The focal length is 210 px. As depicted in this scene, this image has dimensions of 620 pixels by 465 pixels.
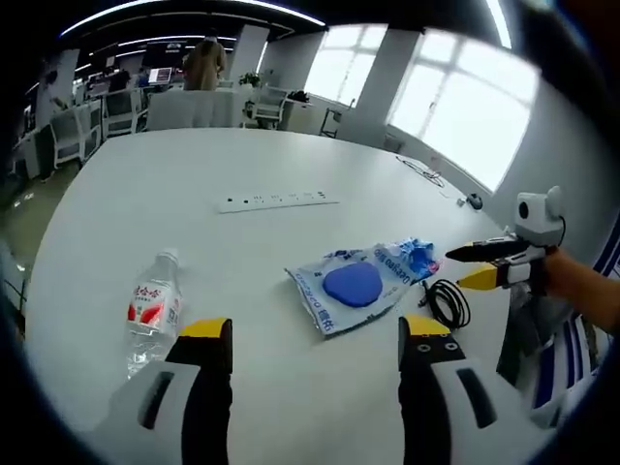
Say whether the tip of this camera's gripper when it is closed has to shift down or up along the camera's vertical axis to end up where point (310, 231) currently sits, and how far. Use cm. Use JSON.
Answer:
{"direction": "up", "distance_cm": 4.9}

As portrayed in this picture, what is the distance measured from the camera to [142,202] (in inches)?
11.47

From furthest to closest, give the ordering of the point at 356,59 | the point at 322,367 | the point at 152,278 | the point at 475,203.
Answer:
1. the point at 356,59
2. the point at 475,203
3. the point at 322,367
4. the point at 152,278

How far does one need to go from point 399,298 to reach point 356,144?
1.114 m

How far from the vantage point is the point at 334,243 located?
38.0cm

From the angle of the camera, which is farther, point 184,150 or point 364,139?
point 364,139

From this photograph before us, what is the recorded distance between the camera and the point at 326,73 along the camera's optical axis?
10.451 feet

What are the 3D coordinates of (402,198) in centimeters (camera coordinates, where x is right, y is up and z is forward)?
(32.3, 12.0, 70.6)

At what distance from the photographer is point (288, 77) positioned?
410.1cm

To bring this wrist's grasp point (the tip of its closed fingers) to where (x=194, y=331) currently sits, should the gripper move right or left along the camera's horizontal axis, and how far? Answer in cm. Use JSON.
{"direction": "left", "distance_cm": 5.6}

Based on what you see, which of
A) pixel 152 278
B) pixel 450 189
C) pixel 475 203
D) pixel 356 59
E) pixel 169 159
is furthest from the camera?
pixel 356 59

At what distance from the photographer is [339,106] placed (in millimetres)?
3082

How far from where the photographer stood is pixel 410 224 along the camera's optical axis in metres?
0.554

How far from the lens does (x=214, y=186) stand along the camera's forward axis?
403 mm

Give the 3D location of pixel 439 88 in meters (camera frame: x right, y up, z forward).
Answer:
(1.544, 1.769, 1.730)

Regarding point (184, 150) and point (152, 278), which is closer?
point (152, 278)

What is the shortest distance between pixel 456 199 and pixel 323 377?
140.5 centimetres

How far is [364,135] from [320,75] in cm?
298.9

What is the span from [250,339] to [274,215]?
244 millimetres

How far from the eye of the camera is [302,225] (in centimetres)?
39.3

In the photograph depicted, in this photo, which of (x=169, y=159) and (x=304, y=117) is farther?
(x=304, y=117)

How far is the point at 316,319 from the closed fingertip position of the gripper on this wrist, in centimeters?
12.3

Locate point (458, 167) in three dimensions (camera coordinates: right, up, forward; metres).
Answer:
(1.626, 0.719, 1.821)

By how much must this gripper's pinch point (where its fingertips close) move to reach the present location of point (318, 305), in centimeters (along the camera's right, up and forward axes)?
(0.6, -4.5, 12.2)

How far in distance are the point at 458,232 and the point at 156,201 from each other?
37.43 inches

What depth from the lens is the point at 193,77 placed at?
152.0cm

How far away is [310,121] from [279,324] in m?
3.503
